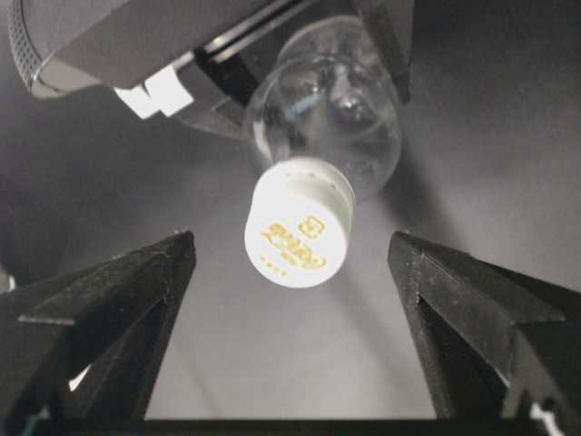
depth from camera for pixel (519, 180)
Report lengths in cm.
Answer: 37.0
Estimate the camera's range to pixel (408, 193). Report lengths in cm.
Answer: 38.6
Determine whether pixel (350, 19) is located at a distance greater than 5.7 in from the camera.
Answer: Yes
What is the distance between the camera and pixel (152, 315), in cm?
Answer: 13.2
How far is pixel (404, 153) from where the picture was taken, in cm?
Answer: 37.4
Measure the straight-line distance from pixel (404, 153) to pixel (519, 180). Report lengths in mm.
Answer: 74
